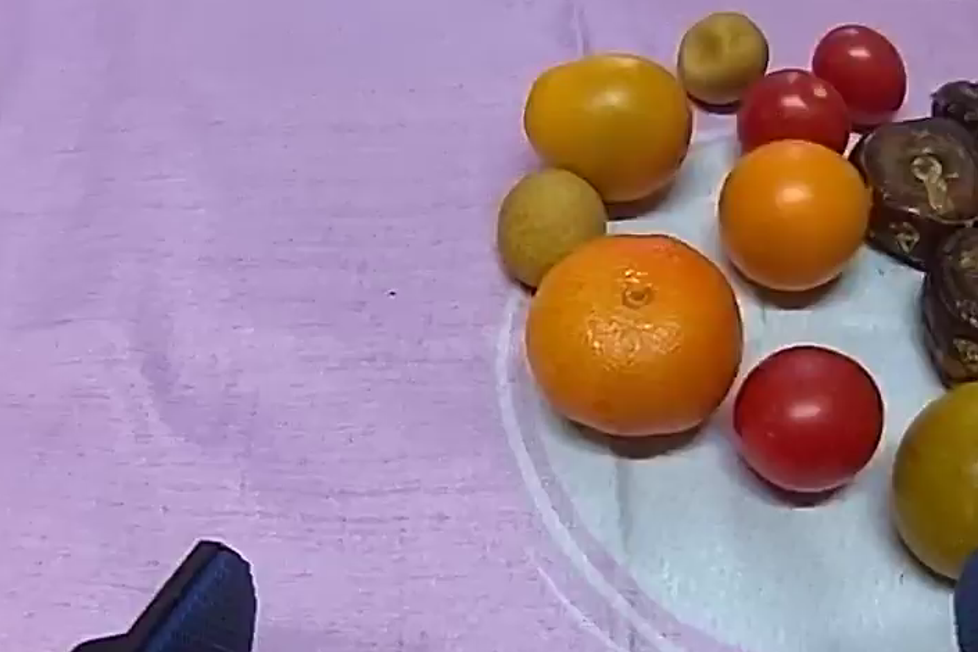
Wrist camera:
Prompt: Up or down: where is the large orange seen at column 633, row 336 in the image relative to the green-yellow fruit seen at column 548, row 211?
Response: down

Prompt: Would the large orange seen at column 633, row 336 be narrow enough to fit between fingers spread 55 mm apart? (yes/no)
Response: yes

